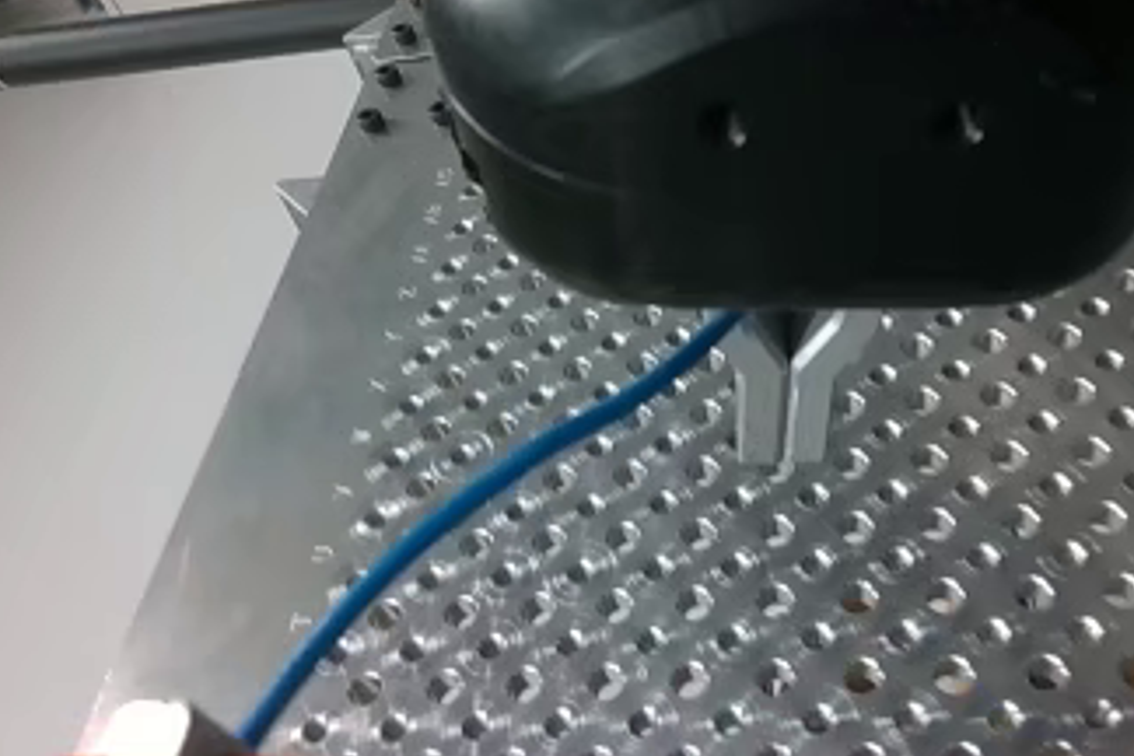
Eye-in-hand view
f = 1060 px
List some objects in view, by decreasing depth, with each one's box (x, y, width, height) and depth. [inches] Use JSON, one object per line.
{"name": "metal bracket", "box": [343, 10, 45, 70], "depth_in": 19.8}
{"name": "metal bracket", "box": [276, 178, 46, 53], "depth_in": 16.9}

